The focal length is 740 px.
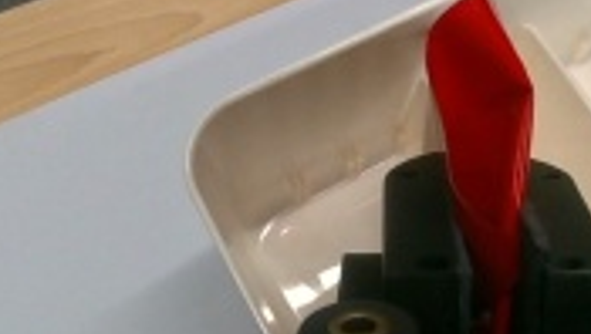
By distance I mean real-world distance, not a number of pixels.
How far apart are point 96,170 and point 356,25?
0.135m

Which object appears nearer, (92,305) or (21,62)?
(92,305)

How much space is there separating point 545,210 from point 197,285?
0.760 ft

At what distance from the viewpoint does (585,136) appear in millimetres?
275

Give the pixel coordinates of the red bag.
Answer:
(481, 113)

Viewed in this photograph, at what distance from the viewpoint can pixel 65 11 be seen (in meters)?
0.381

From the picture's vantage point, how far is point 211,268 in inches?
12.29

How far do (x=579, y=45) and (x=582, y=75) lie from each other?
1.5 centimetres

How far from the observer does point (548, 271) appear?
7.9cm

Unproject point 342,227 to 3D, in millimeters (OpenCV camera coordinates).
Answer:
(21, 26, 316)

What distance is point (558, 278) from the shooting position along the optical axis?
79mm

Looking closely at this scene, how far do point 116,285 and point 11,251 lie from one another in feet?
0.144

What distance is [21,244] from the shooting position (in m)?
0.318

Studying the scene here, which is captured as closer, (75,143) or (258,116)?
(258,116)

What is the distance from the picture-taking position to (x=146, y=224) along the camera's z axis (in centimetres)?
32.0

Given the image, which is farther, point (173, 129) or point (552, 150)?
point (173, 129)

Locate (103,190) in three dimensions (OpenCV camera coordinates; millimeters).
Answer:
(-79, 11, 327)

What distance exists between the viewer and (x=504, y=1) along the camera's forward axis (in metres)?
0.273
